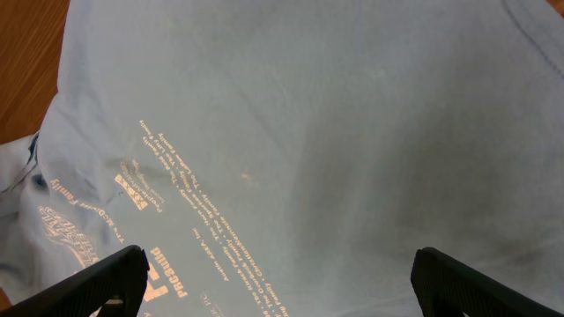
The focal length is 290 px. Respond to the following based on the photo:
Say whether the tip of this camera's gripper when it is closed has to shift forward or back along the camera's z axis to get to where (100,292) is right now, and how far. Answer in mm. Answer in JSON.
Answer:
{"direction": "back", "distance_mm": 23}

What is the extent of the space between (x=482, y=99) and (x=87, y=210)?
37.6 cm

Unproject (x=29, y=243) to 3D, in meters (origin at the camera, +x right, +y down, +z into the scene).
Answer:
(-0.339, 0.117, 0.383)

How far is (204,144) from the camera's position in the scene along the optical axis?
0.24m

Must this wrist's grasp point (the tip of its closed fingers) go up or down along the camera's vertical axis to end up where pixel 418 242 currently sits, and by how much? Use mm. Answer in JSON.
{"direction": "down", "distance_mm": 21}

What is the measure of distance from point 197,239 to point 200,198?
41 millimetres

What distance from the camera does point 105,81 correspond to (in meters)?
0.27

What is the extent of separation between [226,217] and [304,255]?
0.07m

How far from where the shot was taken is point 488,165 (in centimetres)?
16.2

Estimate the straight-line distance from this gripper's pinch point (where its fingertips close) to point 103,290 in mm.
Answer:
50

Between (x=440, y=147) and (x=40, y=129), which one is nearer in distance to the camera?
(x=440, y=147)

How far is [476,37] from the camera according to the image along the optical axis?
0.501 feet

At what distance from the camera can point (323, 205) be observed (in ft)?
0.68

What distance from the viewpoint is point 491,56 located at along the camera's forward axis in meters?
0.15

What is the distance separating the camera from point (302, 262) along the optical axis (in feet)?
0.73

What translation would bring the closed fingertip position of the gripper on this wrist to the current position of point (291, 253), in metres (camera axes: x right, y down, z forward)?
(0.009, 0.041, 0.131)

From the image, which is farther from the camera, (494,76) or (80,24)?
(80,24)

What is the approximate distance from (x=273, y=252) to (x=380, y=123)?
0.13 metres

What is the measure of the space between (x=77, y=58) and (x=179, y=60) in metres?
0.13

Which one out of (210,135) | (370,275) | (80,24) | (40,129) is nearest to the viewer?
(370,275)

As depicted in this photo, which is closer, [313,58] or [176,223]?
[313,58]

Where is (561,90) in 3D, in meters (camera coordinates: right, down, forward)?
(0.143, -0.034, 0.144)

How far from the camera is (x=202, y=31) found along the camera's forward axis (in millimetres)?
216

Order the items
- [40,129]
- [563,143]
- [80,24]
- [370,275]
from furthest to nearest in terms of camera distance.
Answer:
[40,129], [80,24], [370,275], [563,143]

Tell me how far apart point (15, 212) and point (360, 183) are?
1.492ft

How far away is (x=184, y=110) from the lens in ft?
0.78

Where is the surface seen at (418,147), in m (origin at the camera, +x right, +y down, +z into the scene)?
(0.085, -0.006, 0.175)
